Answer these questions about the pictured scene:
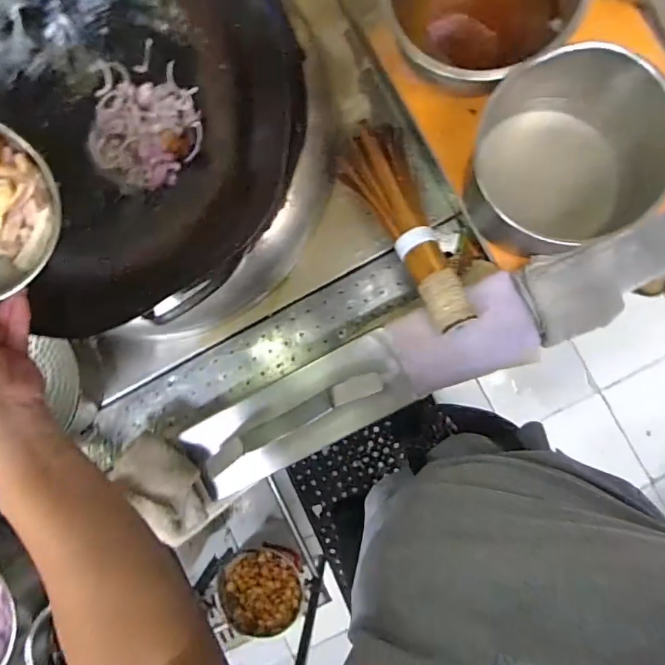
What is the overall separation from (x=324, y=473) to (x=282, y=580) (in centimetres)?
65.5

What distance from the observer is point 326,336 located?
623 millimetres

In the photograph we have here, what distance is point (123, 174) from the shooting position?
0.557 metres

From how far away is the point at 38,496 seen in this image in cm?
34.5

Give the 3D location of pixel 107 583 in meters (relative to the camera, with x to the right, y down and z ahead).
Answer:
(-0.168, 0.188, 0.346)

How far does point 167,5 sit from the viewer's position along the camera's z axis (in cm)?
52.3

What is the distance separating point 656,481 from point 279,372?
1136 mm

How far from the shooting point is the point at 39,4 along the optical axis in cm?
50.5

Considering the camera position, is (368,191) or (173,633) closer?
(173,633)

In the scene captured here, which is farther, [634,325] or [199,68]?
[634,325]

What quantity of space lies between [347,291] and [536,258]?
236mm

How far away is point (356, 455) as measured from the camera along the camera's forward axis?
1.928ft

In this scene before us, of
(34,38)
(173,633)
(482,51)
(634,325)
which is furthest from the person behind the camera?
(634,325)

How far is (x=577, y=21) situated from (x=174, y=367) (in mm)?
609

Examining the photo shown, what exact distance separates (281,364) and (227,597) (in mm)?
733

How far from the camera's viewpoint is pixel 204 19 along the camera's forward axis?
20.22 inches

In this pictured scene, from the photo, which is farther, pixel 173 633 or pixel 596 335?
pixel 596 335

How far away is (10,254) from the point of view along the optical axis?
0.428m

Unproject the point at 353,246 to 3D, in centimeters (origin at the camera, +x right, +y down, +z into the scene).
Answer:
(2.9, -11.6, 62.5)

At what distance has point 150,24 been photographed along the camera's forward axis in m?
0.532

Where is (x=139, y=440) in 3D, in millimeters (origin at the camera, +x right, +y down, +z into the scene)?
(-239, 133, 571)

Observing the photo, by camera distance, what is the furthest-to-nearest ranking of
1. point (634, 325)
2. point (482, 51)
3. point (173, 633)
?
point (634, 325), point (482, 51), point (173, 633)

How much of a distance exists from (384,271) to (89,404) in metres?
0.441
